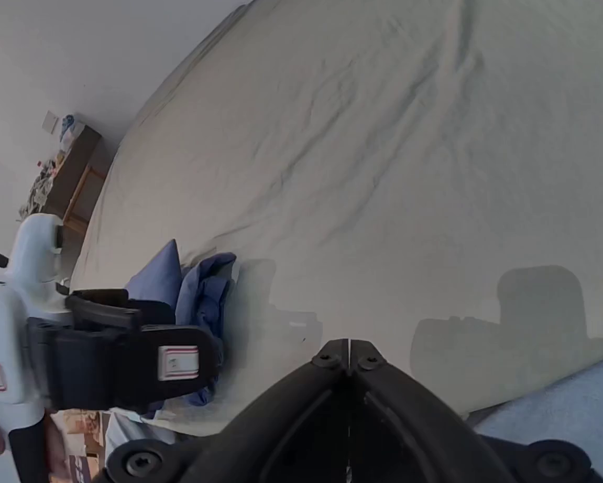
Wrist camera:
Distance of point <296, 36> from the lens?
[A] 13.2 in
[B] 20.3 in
[B] 20.3 in

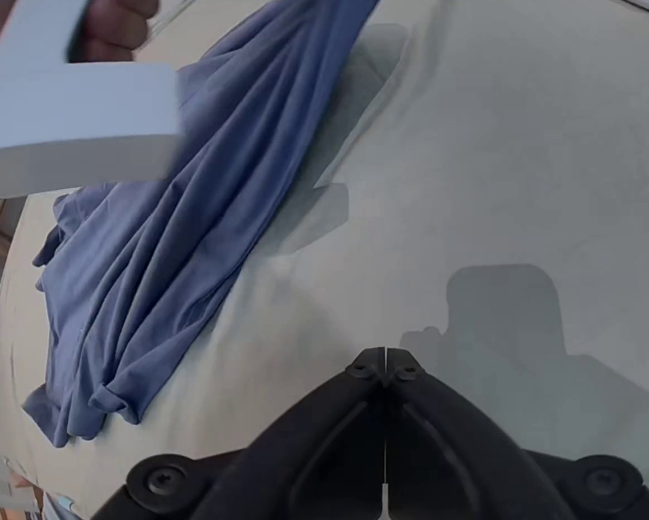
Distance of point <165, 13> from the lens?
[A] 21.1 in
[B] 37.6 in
[B] 37.6 in

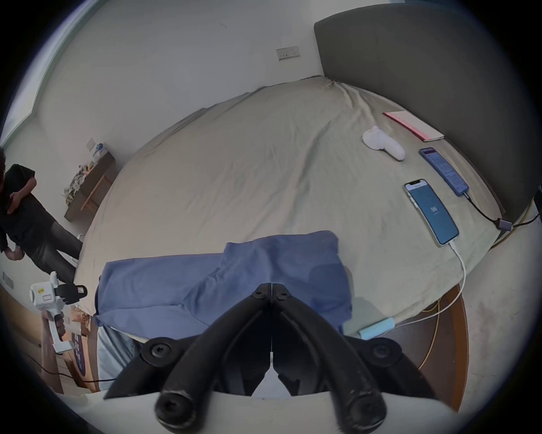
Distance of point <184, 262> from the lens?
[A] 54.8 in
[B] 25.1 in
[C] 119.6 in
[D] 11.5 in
[D] 11.5 in

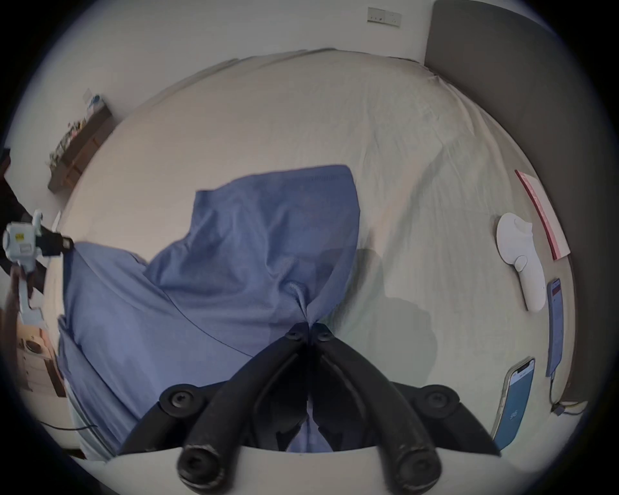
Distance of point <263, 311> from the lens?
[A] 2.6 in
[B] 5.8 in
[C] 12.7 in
[B] 5.8 in

